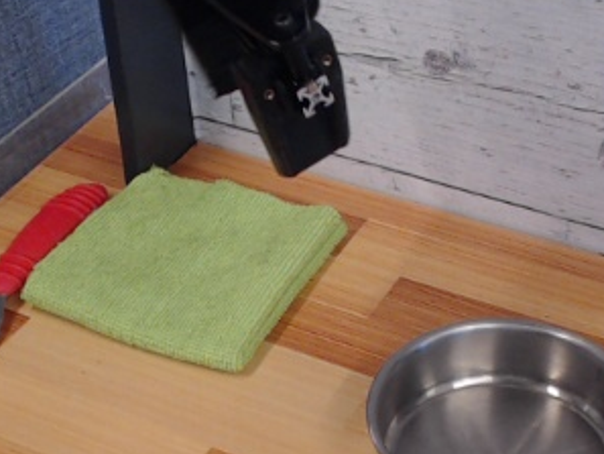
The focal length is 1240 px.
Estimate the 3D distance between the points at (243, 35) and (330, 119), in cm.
3.9
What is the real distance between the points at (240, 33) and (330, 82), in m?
0.034
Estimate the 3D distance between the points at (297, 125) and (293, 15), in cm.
5.0
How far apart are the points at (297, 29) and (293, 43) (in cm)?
0.7
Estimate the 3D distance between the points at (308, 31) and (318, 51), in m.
0.007
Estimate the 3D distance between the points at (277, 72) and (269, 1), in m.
0.021
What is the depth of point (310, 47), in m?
0.371
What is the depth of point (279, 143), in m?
0.393
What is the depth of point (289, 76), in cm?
36.9
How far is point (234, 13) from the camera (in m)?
0.363
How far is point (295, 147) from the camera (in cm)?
40.6
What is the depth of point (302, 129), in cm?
40.2
